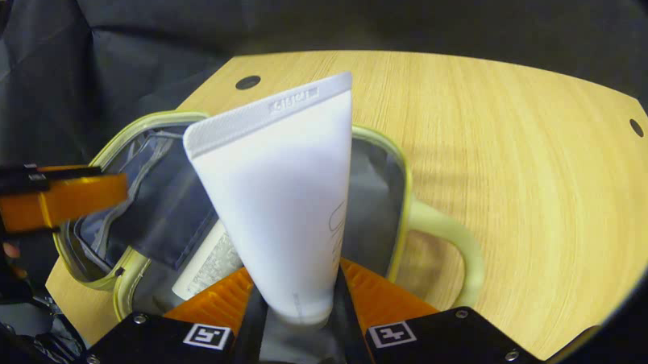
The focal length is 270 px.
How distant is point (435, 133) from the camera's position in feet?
1.013

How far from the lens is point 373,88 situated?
38.1 centimetres

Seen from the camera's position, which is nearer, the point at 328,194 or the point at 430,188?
the point at 328,194

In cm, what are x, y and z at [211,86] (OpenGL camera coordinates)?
(-24.1, 23.0, -48.5)

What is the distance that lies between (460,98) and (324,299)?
360mm

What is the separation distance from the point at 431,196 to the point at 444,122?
0.421 ft

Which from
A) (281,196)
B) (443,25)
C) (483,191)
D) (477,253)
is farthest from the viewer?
(443,25)

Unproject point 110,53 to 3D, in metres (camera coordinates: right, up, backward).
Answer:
(-0.560, 0.367, -0.426)

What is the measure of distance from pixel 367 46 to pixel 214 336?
506mm

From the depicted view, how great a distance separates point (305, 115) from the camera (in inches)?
2.47

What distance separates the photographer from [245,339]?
0.073 m

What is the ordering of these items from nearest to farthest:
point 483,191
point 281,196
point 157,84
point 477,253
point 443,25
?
1. point 281,196
2. point 477,253
3. point 483,191
4. point 443,25
5. point 157,84

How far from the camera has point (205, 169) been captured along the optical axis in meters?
0.058

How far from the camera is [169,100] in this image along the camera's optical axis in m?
0.557

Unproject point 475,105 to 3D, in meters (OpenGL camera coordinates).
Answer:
(0.227, 0.118, -0.321)

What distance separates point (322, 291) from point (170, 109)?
66.6cm

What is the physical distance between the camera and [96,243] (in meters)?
0.220

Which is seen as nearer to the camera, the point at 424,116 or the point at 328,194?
the point at 328,194

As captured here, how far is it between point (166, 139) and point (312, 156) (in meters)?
0.348

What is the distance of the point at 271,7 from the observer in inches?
14.25

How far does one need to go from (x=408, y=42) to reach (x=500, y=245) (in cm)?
39.6

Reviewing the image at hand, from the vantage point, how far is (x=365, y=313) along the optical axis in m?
0.092

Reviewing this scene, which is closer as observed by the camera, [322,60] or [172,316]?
[172,316]
